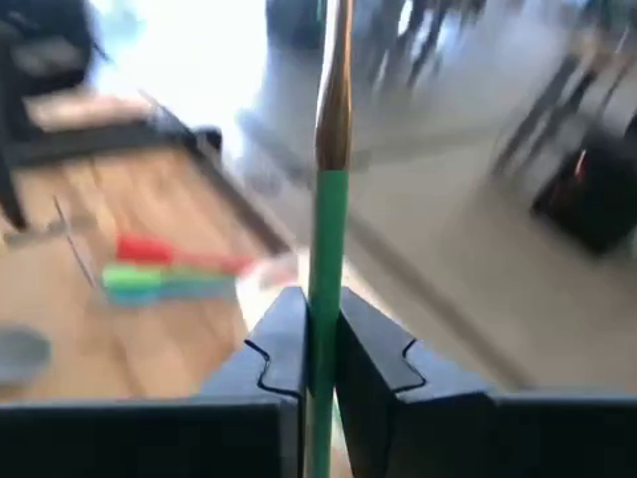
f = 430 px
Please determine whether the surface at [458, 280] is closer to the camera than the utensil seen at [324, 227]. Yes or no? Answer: No
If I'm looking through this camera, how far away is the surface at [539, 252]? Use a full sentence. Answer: The distance from the camera to the surface at [539, 252] is 2.44m.
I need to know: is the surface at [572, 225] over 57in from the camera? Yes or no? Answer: Yes
